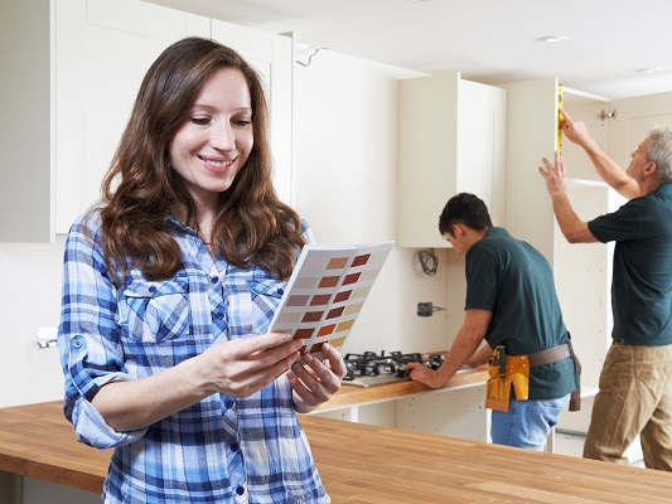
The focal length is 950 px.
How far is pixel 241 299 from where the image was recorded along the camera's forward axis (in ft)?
4.74

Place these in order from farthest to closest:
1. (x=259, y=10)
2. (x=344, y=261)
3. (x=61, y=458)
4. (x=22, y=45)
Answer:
(x=259, y=10) > (x=22, y=45) > (x=61, y=458) > (x=344, y=261)

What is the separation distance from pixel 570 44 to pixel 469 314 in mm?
1391

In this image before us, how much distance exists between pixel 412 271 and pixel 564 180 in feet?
3.36

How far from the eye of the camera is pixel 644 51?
14.5ft

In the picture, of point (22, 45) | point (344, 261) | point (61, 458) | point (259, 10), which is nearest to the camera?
point (344, 261)

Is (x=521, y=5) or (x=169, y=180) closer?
(x=169, y=180)

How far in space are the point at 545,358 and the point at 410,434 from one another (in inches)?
50.3

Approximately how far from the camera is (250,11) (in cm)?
371

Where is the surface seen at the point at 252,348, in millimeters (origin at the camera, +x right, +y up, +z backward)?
(-109, -126, -1250)

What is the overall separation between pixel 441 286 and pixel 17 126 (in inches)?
110

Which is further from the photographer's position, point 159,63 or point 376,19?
point 376,19

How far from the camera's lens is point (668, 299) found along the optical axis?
3.94 m

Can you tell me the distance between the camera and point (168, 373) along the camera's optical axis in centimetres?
129

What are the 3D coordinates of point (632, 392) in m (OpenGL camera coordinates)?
(1.21, -0.57, -3.88)

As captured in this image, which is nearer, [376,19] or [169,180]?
[169,180]

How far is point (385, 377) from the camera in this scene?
3998 mm

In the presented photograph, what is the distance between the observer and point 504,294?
3.72 meters

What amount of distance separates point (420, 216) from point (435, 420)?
1.02m

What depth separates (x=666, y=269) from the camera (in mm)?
3940

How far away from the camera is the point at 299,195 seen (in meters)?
4.42

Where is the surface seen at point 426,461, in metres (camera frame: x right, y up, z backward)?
(0.21, -0.50, -2.25)

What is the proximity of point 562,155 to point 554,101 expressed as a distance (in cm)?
72
